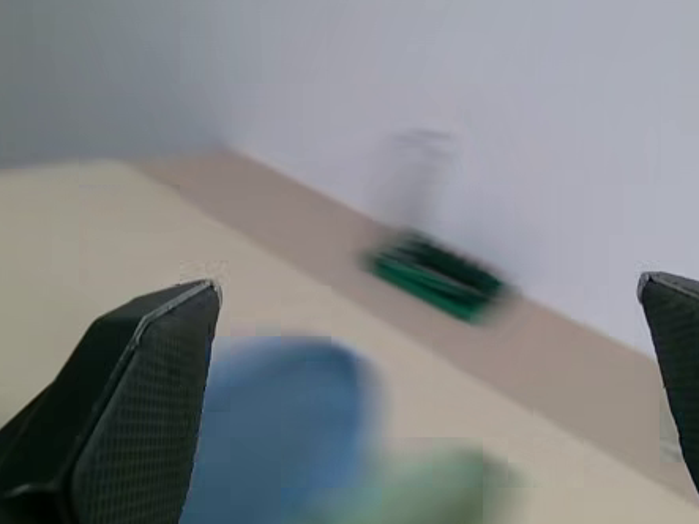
measured depth of point x=677, y=300 - 9 centimetres
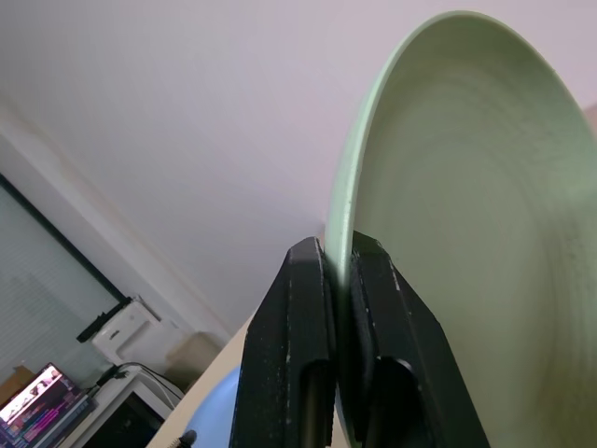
measured depth of point x=189, y=30 - 80 centimetres
